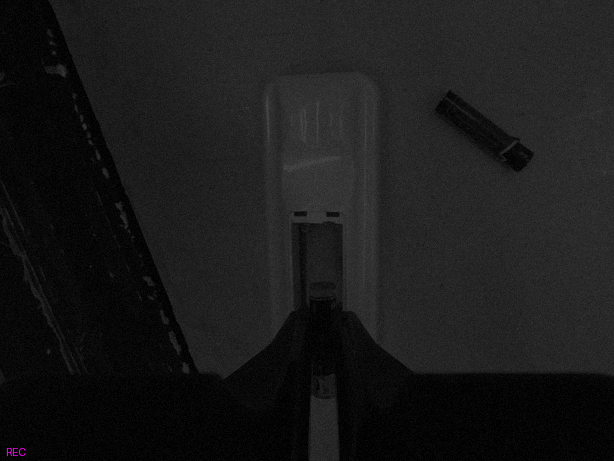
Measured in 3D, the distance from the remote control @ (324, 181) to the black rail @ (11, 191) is 16.9 cm.
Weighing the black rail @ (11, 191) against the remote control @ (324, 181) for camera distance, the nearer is the remote control.
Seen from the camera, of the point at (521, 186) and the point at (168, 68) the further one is the point at (168, 68).
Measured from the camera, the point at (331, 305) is 13.4 cm away.
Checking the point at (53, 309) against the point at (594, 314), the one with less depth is the point at (594, 314).
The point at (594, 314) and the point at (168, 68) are 22.0 cm apart.
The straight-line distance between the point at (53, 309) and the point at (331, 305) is 17.4 cm.
